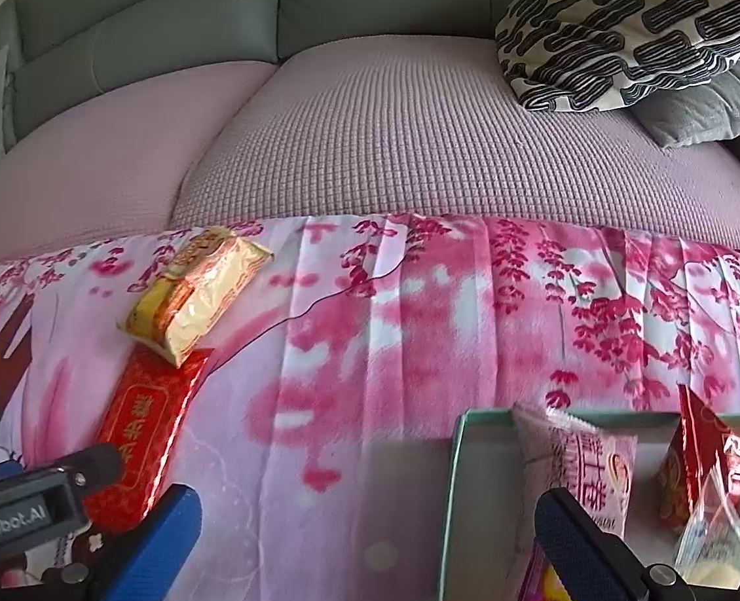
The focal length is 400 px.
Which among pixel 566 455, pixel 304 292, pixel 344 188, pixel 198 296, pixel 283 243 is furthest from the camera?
pixel 344 188

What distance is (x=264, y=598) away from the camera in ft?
0.45

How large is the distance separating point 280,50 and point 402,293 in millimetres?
732

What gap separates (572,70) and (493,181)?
19.9cm

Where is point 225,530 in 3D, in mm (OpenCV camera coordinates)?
(-69, 106, 158)

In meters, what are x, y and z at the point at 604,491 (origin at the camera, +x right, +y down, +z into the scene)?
(0.085, 0.065, 0.114)

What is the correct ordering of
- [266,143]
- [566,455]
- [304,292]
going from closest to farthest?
[566,455] → [304,292] → [266,143]

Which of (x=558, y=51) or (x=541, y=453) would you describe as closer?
(x=541, y=453)

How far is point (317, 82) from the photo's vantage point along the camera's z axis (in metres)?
0.47

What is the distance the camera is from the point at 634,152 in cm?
33.2

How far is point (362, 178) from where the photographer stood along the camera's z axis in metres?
0.33

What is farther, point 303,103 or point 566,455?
point 303,103

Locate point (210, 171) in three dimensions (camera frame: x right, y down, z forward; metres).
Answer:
(-0.161, -0.139, 0.379)

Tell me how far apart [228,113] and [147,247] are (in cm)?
35.7

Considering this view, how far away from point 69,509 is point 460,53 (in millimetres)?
647

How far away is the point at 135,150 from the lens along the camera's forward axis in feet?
1.46

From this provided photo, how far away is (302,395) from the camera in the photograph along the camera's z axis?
20.2cm

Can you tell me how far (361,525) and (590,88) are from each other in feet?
1.48

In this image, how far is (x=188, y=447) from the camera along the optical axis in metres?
0.19

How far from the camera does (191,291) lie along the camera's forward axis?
21.2 cm

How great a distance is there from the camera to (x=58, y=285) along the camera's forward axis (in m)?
0.27

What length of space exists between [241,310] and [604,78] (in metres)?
0.43

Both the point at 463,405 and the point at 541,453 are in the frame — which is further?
the point at 463,405
